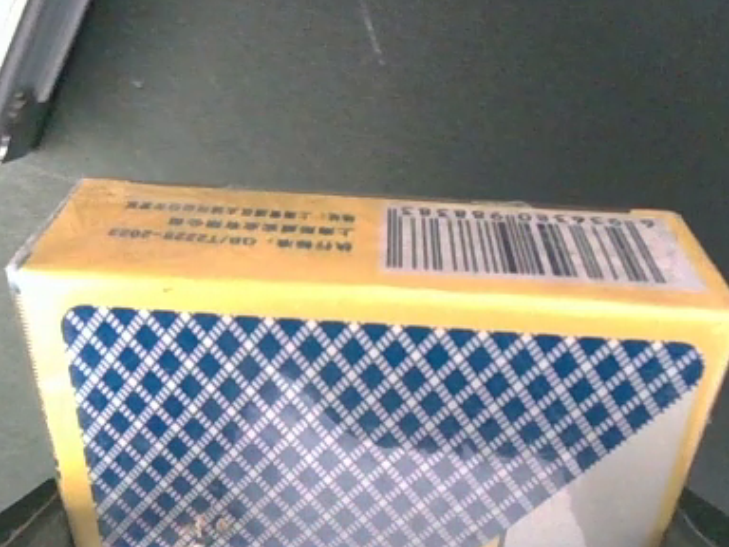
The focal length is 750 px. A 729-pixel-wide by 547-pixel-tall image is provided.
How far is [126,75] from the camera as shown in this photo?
169mm

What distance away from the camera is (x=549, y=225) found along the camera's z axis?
75 mm

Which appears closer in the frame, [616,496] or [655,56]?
[616,496]

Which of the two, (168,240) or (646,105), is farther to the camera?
(646,105)

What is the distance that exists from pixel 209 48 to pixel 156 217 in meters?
0.106

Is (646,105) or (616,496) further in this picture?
(646,105)

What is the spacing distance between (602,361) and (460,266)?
0.015 meters

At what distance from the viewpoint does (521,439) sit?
0.229 ft

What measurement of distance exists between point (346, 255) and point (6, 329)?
152mm

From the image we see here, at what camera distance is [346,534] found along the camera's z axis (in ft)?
0.252

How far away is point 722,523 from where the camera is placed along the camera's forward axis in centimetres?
7.6

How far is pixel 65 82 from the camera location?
0.170 m

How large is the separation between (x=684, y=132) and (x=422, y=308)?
0.127 metres

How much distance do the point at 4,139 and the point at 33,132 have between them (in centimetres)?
1.2

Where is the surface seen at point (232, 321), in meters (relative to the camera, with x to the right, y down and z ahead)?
(-0.012, 0.004, 0.065)

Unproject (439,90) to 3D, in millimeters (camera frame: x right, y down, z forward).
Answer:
(17, -41, 166)

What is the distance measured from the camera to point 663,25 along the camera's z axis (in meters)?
0.160

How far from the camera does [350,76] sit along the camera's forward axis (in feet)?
0.547

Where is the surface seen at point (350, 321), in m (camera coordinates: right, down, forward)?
(-0.001, 0.004, 0.064)

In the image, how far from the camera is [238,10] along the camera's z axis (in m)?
0.164

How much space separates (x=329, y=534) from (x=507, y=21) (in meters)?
0.123
